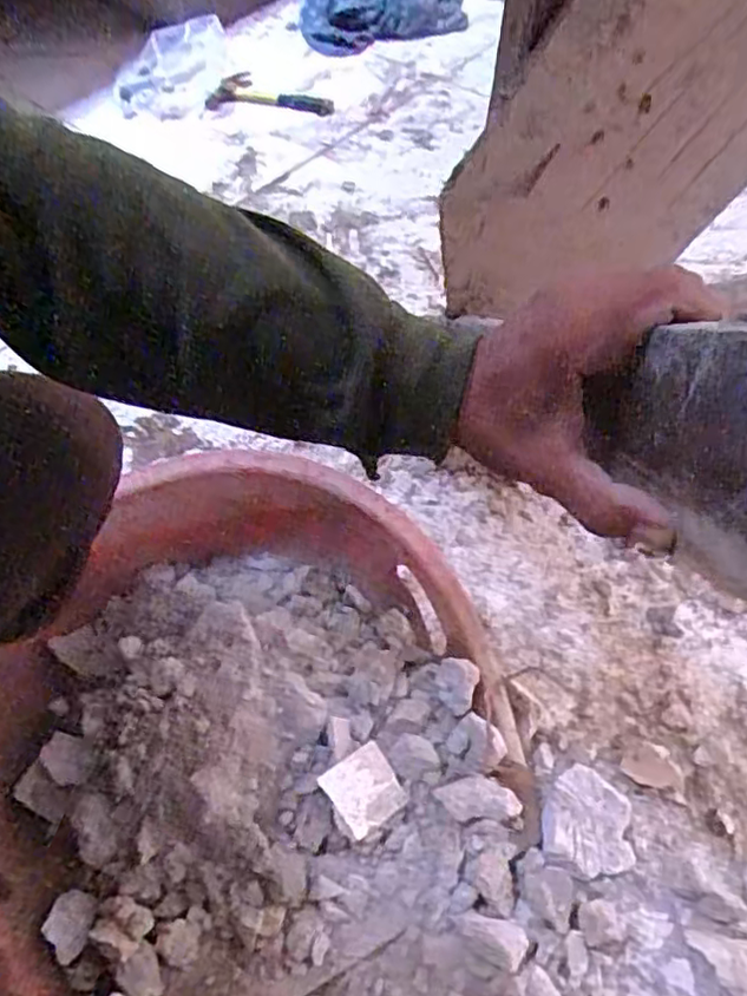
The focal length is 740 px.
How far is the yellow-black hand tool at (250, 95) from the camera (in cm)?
123.8
